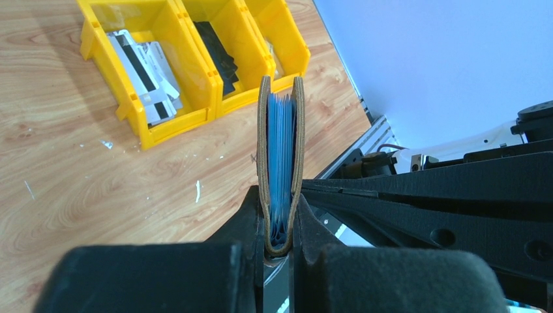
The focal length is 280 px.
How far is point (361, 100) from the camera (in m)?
0.846
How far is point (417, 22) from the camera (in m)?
0.701
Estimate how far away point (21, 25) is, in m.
0.332
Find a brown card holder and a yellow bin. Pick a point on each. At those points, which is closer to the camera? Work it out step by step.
Brown card holder: pixel (277, 252), depth ≈ 10.1 cm
Yellow bin: pixel (156, 21), depth ≈ 41.0 cm
Depths: 10.1 < 41.0
Closer to the camera: brown card holder
